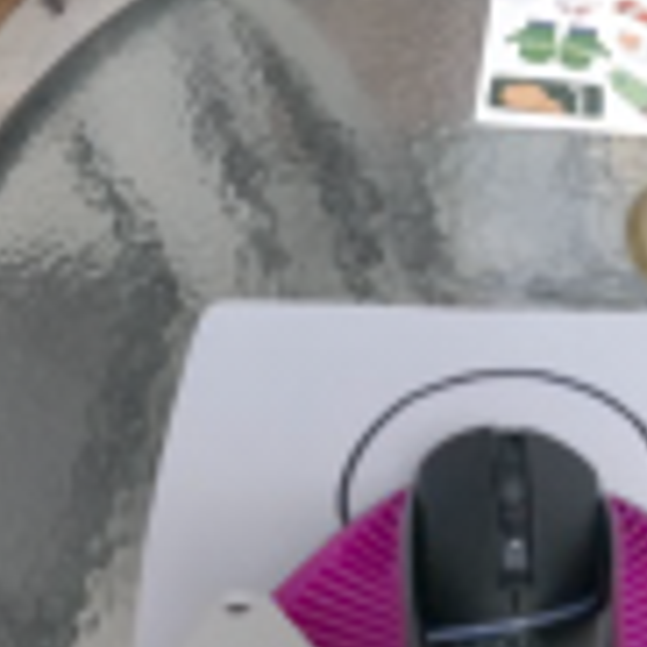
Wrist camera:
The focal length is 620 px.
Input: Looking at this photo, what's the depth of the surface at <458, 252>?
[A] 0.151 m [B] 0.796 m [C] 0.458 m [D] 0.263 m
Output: D
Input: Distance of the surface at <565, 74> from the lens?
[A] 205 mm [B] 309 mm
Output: B
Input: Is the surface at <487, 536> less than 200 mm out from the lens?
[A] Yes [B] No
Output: A
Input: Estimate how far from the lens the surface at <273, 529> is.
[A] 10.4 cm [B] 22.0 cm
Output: B
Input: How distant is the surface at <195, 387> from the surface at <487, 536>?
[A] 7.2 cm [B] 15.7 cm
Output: B
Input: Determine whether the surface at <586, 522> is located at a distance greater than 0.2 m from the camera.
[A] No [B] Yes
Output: A
